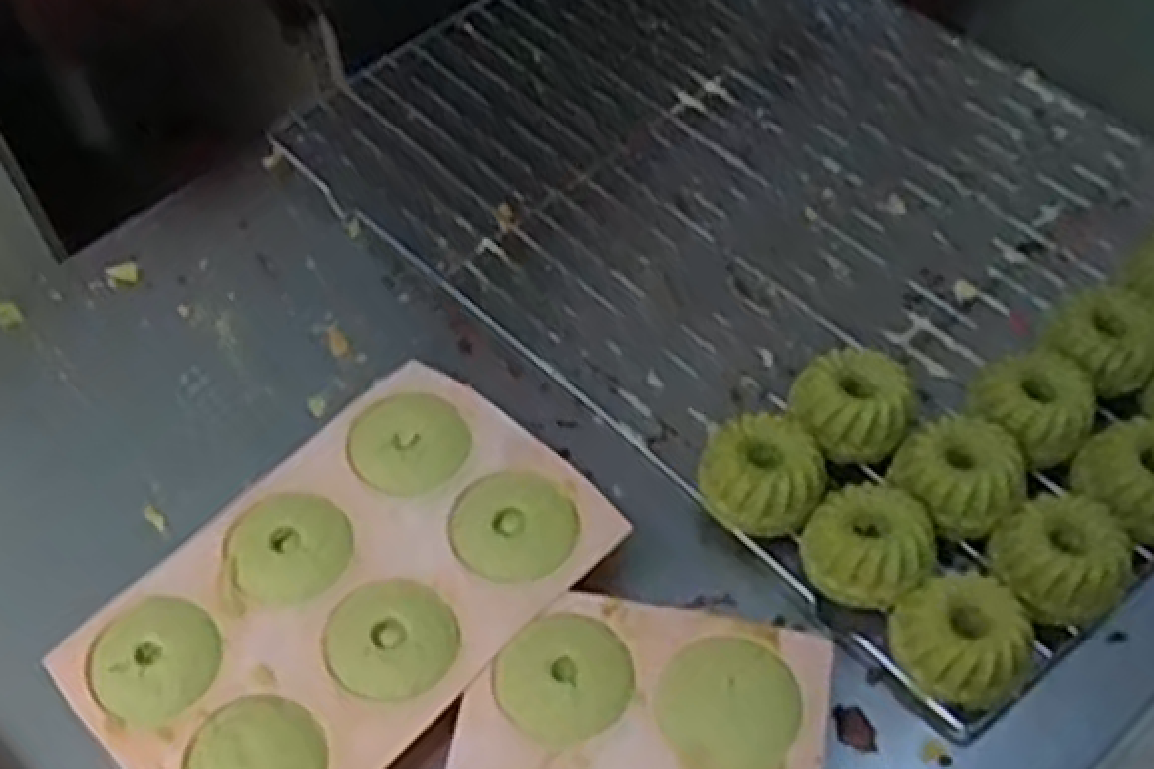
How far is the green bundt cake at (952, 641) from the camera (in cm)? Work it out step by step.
Opposite edges: (887, 641), (1034, 641)
Physical span ≈ 7.2 cm
Apparent span = 1034 − 887 = 147 px
Focal length ≈ 1210 px
Distance from the camera = focal length × physical span / apparent span = 1210 × 7.2 / 147 = 59.3 cm
